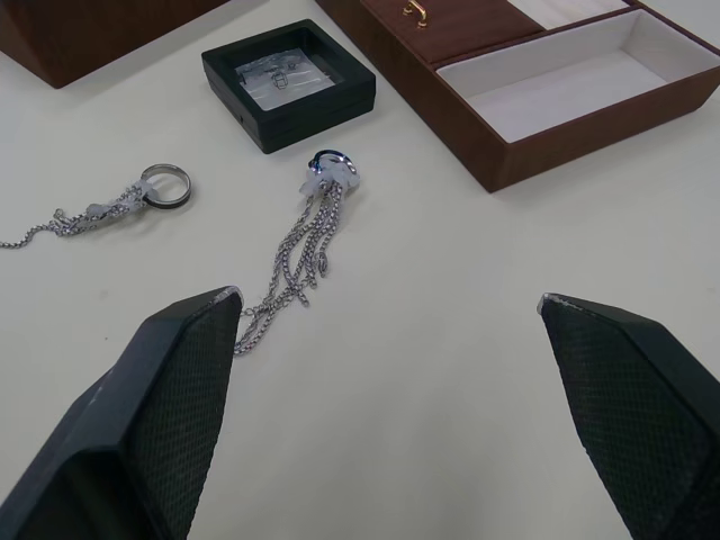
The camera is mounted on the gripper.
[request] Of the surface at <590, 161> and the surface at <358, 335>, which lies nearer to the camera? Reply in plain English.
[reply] The surface at <358, 335> is nearer.
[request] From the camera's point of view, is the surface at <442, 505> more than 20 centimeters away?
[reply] No
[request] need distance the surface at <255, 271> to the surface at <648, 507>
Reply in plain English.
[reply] ~14.6 centimeters
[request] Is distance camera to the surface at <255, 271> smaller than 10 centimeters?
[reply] No
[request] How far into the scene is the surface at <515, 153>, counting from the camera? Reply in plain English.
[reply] Somewhere near 19.0 centimeters.
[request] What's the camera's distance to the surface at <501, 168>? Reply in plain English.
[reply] About 19.4 centimeters.
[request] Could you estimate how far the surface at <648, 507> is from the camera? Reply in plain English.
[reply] Depth: 6.8 centimeters.
